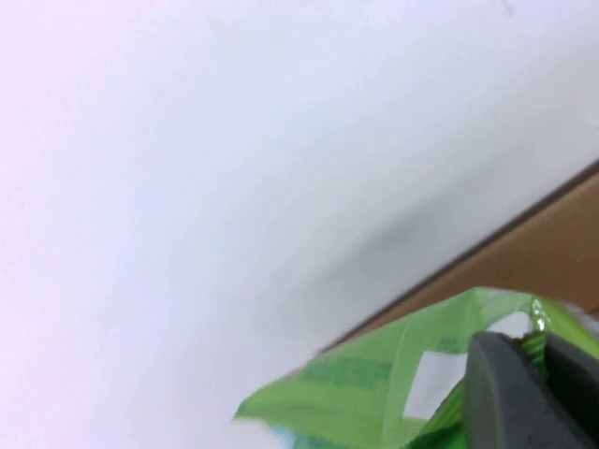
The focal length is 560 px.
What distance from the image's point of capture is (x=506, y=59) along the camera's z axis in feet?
0.853

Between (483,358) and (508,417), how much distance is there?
2.1 centimetres

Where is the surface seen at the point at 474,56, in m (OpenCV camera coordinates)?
(0.079, -0.079, 0.253)

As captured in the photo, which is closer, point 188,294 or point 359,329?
point 188,294

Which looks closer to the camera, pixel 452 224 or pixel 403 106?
pixel 403 106

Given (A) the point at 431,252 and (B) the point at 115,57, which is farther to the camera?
(A) the point at 431,252

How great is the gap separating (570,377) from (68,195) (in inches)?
8.32

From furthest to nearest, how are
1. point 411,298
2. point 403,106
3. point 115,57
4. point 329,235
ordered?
1. point 411,298
2. point 329,235
3. point 403,106
4. point 115,57

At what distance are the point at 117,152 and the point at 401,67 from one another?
12.7 centimetres

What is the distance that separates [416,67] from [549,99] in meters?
0.082

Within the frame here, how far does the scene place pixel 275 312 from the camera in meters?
0.347

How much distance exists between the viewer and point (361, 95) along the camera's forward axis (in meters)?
0.252

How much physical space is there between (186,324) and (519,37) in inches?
8.97

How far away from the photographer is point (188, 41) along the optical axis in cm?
21.6

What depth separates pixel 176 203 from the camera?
0.265 meters

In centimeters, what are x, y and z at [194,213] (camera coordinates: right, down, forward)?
(-5.0, -1.0, 27.3)

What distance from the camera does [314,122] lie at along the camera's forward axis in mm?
256

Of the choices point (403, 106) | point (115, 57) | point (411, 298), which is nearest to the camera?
point (115, 57)

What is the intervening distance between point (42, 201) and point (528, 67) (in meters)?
0.227

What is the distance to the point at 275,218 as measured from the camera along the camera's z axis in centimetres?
29.0

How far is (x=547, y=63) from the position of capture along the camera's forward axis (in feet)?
0.878

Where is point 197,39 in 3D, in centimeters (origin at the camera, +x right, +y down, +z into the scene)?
(-3.8, -7.4, 21.6)

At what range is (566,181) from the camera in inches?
13.20
